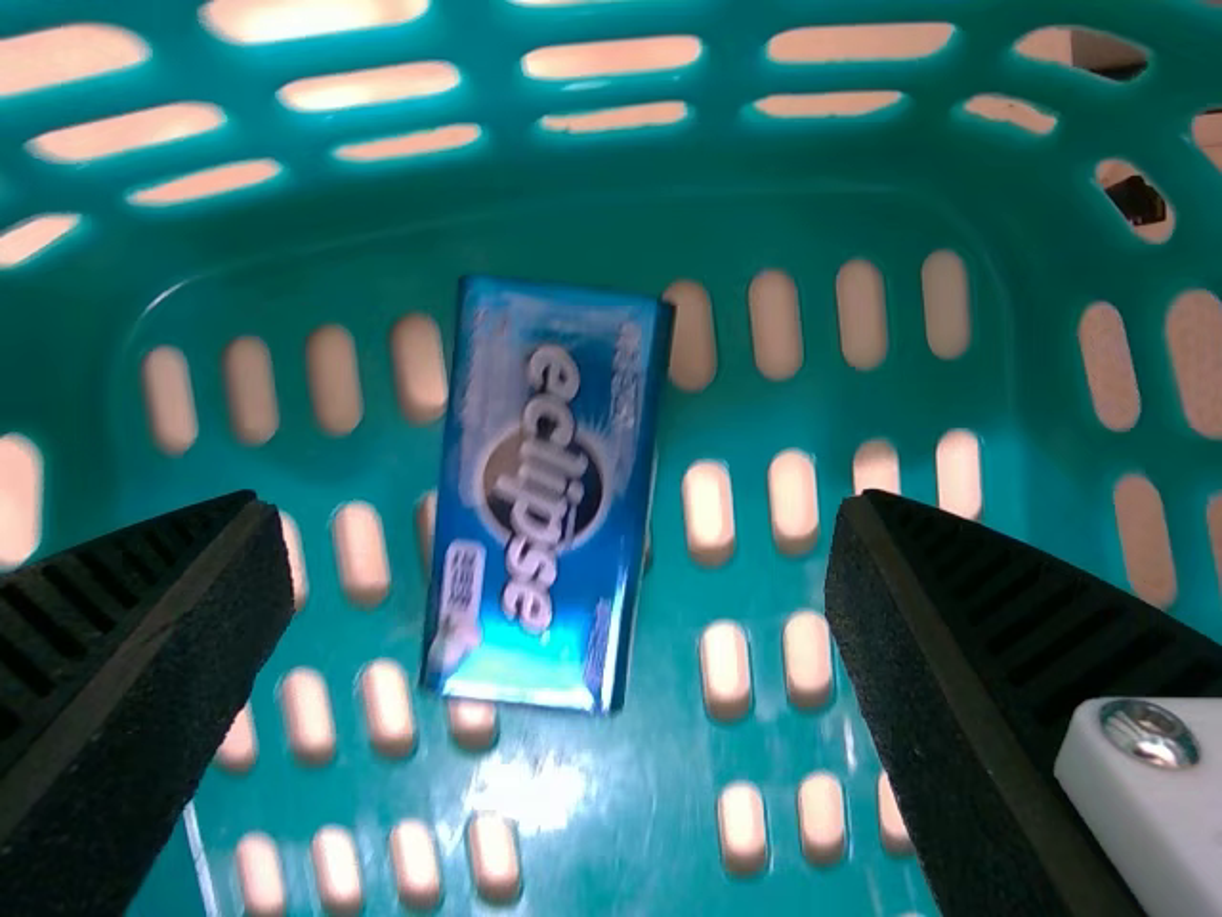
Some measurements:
**Could you estimate how far the round silver screw is from the camera? Say it as you would aloud.**
Six centimetres.

**From this photo, how wide is the blue box? Say it as you would aloud.**
Four centimetres.

**How long is the blue box from one end to the other? Say it as you would aloud.**
Eight centimetres.

**Looking at this photo, what's the depth of the basket? Say it as you would aloud.**
Fifteen centimetres.

**Distance of the blue box from the lens? Say it as you would aloud.**
Thirteen centimetres.

